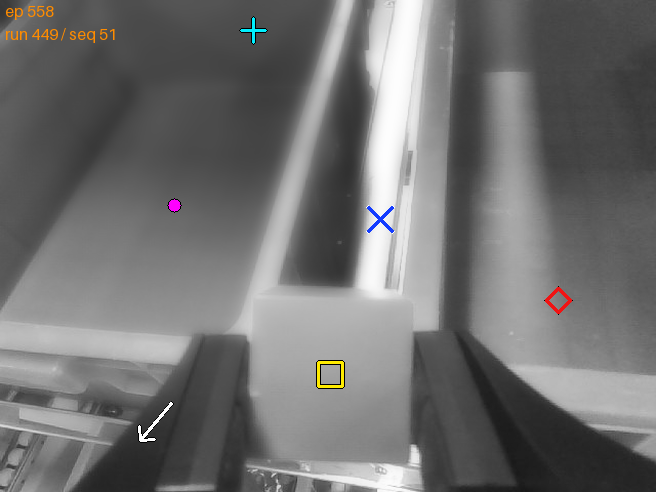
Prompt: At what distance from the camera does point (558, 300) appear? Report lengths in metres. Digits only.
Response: 0.406

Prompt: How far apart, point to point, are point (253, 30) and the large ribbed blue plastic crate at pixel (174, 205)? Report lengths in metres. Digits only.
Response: 0.214

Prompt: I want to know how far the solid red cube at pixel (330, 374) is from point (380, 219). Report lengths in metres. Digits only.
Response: 0.380

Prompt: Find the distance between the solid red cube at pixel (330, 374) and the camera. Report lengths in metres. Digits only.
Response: 0.099

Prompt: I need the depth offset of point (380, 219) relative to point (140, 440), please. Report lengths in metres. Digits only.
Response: 0.397

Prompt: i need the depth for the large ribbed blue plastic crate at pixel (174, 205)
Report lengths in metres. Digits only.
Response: 0.532

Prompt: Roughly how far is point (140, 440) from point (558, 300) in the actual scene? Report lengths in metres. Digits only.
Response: 0.393

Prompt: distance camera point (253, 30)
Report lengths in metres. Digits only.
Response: 0.565

